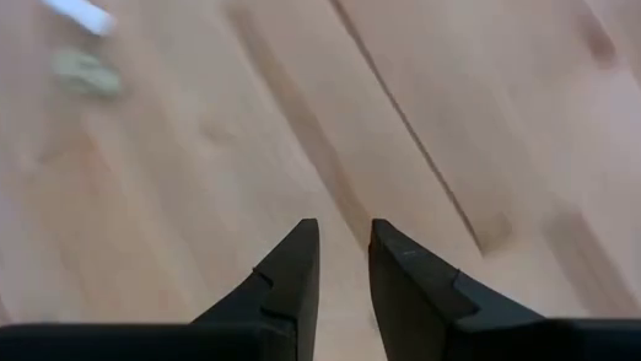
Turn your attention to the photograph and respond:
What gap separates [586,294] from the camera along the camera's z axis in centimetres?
16.7

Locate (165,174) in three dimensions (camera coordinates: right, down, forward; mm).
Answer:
(-74, -3, 189)

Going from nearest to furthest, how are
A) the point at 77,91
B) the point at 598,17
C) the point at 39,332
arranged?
1. the point at 39,332
2. the point at 598,17
3. the point at 77,91

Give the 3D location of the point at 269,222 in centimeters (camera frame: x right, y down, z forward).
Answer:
(-2.3, 1.9, 18.3)

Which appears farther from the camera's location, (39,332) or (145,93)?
(145,93)

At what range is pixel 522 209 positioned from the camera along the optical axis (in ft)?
0.55

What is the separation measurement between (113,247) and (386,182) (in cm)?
13.6

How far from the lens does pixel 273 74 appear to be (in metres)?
0.18

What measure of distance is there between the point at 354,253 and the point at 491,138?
0.08 m

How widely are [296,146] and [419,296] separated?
11.9 centimetres

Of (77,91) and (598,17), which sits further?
(77,91)

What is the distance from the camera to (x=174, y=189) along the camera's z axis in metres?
0.19

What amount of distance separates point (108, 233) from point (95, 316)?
0.04 meters

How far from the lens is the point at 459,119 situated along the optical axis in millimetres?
171

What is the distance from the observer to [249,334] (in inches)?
1.40

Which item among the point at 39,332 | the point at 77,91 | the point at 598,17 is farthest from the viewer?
the point at 77,91

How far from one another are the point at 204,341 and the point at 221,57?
16.9 centimetres

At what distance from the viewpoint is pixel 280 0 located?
0.18 metres

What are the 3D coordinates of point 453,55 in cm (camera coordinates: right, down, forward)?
(5.7, -5.3, 17.0)

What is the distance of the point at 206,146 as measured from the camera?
0.19 meters

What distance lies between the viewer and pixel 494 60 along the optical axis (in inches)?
6.62

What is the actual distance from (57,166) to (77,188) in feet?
0.05
